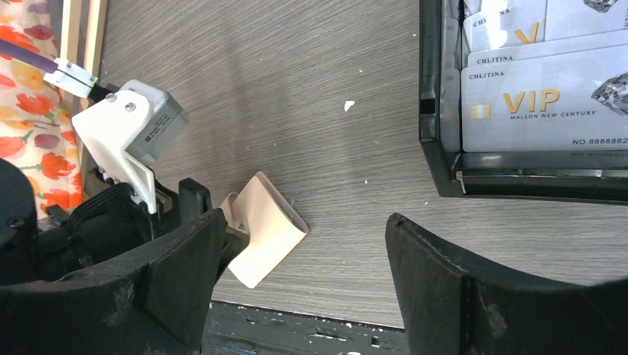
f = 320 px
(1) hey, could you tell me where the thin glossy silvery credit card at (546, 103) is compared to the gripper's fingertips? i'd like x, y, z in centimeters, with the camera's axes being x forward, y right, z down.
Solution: (2.9, 13.6, -6.2)
